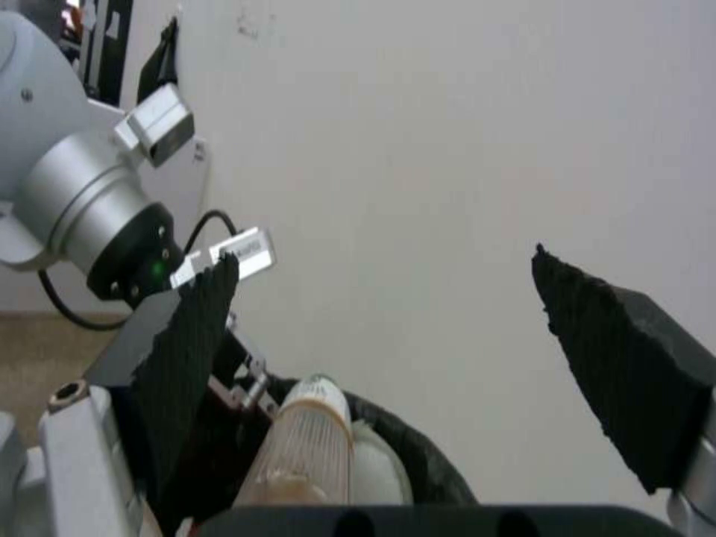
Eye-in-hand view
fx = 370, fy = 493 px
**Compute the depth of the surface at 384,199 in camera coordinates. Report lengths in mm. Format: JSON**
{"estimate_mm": 545}

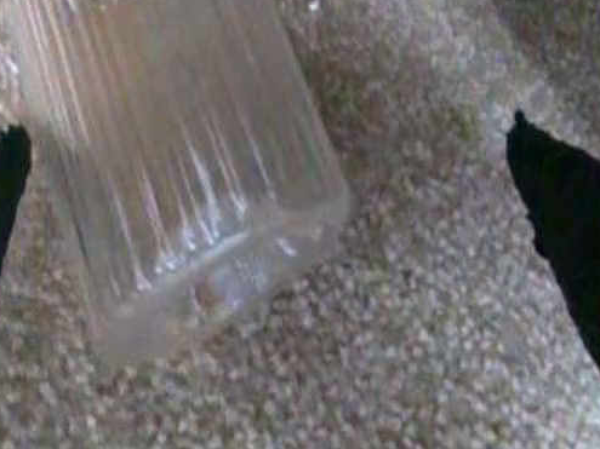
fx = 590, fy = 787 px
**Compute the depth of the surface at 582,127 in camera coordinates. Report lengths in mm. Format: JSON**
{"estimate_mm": 188}

